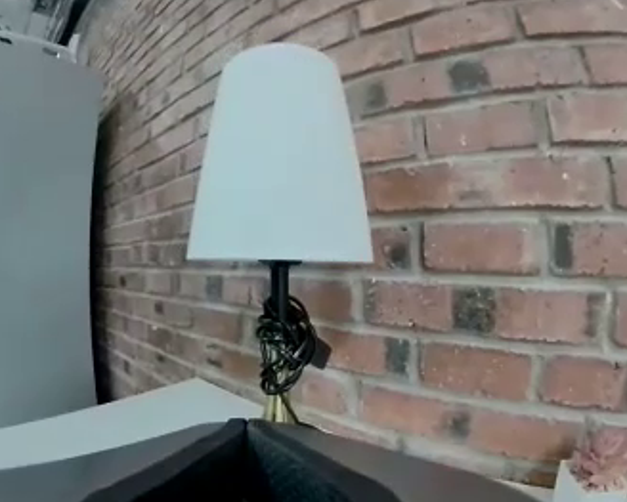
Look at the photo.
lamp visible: yep
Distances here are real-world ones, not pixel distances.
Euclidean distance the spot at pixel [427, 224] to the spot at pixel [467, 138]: 96 mm
